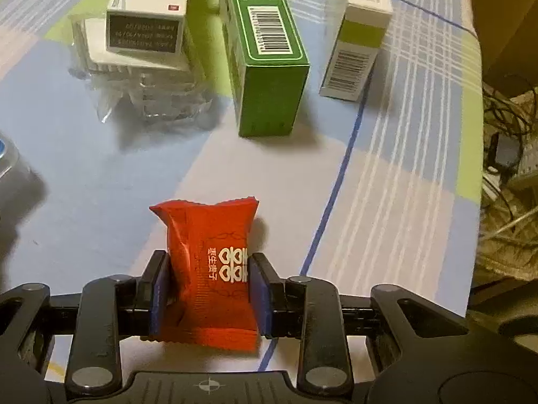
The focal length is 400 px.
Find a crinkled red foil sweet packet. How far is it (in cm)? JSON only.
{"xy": [212, 267], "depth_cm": 13.4}
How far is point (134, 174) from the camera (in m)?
0.210
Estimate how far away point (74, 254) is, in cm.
18.9
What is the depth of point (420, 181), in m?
0.210
